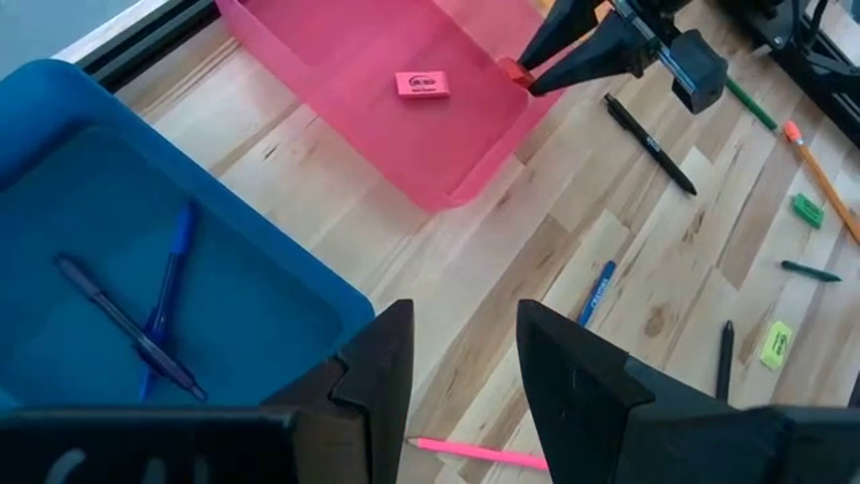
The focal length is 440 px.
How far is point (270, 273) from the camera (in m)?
0.33
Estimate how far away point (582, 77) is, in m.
0.34
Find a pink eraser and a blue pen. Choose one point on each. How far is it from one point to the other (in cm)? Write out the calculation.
Pink eraser: pixel (419, 85), depth ≈ 38.8 cm
Blue pen: pixel (601, 284), depth ≈ 41.0 cm
Gap across the image ≈ 24.7 cm
Depth gap = 41.0 − 38.8 = 2.2 cm
Distance = √(gap across the image² + depth gap²) = √(24.7² + 2.2²) = 24.8 cm
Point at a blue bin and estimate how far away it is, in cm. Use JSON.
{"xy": [100, 182], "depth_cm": 30.4}
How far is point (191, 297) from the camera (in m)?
0.31
